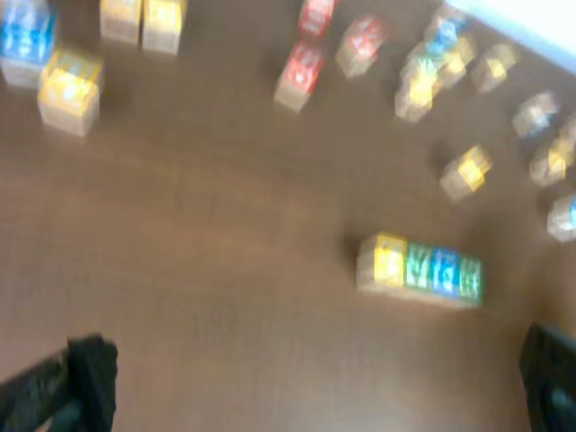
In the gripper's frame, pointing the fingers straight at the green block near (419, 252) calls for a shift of 100mm right and 109mm down.
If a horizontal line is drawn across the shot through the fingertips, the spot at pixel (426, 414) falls below it.
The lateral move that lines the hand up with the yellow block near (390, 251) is 72mm right.
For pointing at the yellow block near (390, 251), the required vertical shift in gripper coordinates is down.
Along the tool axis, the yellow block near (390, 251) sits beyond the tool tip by 218mm.
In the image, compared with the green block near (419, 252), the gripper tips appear lower.
